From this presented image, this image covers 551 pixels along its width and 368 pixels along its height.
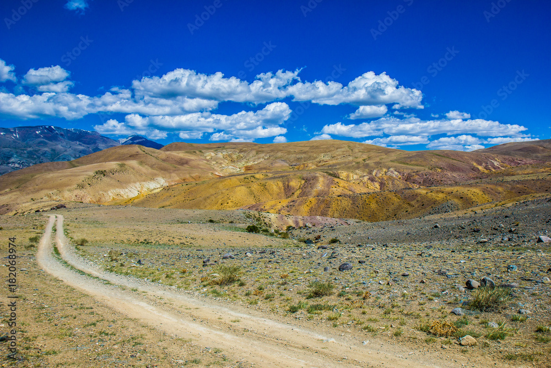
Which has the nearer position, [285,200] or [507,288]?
[507,288]

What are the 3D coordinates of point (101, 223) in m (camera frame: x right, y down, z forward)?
(-21.72, 4.96, 37.12)

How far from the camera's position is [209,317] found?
9.62 meters

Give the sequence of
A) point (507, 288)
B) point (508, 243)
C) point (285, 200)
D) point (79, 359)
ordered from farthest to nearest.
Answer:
point (285, 200), point (508, 243), point (507, 288), point (79, 359)

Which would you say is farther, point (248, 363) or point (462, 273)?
point (462, 273)

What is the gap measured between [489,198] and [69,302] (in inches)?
2446

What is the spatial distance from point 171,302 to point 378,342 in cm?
737

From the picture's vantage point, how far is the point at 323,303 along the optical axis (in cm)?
1052

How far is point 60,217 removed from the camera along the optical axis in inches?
1725

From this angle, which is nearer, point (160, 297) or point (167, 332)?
point (167, 332)

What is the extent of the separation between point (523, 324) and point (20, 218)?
50.6 m

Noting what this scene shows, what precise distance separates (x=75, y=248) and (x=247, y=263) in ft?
45.0

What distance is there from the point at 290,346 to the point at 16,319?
7.63 metres

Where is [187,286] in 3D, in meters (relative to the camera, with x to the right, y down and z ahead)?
(-3.89, 4.51, 13.06)

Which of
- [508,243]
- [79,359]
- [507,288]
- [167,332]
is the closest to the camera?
[79,359]

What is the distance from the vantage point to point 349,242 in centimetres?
2962

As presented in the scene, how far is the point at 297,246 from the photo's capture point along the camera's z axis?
29359 mm

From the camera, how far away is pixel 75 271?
49.4ft

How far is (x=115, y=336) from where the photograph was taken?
25.7ft

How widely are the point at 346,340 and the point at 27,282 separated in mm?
12818

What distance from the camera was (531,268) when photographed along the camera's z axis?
39.0 feet

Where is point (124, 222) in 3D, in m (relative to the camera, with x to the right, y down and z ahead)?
(-20.30, 5.10, 39.88)

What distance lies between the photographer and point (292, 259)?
1878cm
